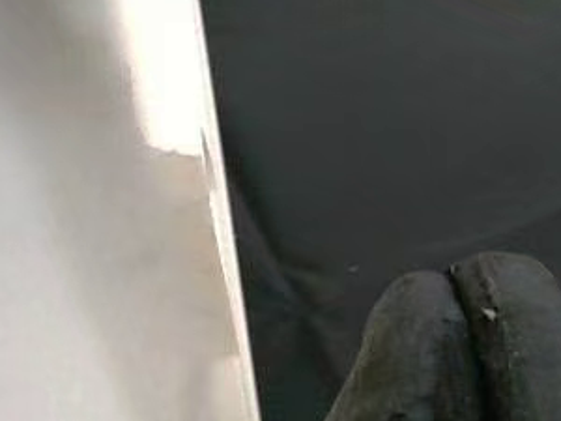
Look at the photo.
Distance of the spot at pixel (386, 311) from camera < 0.06m? Reply YES or NO.
Answer: NO
Tell me the distance from the viewpoint to the spot at pixel (307, 300). [m] No need to be exact. Leave out the unit.
Answer: 0.26
distance the spot at pixel (386, 311) and the spot at pixel (485, 320)
[m] No need to be exact. Leave out the unit.
Answer: 0.01
